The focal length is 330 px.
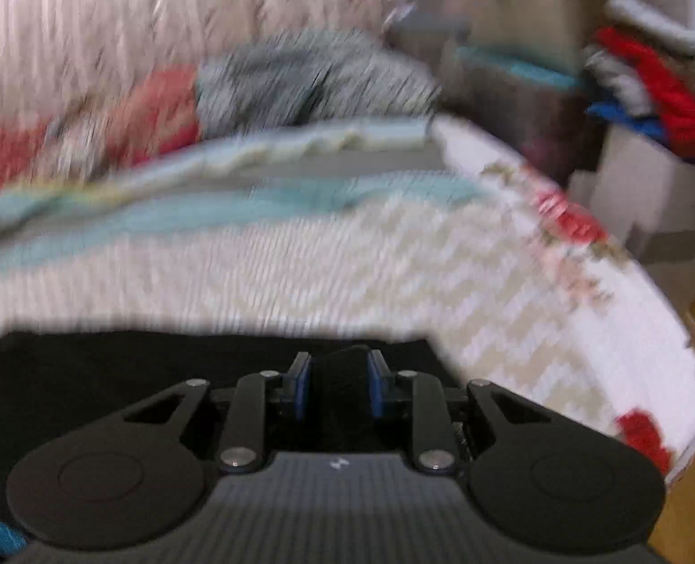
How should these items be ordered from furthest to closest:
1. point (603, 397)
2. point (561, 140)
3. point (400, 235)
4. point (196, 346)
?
point (561, 140) → point (400, 235) → point (196, 346) → point (603, 397)

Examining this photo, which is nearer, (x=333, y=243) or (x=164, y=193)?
(x=333, y=243)

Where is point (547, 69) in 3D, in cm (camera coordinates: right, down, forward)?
(38.3, -39.8, 45.5)

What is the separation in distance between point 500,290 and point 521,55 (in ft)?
1.890

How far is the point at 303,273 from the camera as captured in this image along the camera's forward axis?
0.341 m

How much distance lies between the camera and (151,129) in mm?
612

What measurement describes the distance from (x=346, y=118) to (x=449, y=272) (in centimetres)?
53.2

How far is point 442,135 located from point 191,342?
56.7 cm

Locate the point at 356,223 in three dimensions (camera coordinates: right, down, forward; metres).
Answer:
(0.011, -0.070, 0.395)

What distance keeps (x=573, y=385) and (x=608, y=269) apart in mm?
163

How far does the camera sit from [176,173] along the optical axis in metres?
0.607

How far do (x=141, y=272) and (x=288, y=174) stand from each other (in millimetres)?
288

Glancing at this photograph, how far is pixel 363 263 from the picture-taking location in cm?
33.8

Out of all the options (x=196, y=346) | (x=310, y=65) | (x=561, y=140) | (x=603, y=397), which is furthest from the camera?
(x=310, y=65)

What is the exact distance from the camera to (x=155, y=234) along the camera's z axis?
43.7cm

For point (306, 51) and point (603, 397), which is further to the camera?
point (306, 51)

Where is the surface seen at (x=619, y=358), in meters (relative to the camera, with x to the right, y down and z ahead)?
(0.228, 0.064, 0.206)

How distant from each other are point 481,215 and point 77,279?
591mm

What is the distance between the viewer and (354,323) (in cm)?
27.7

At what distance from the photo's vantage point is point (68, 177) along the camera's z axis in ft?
1.979

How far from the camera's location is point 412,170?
1.606 ft

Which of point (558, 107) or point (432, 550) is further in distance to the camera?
point (558, 107)

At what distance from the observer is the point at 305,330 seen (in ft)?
0.916
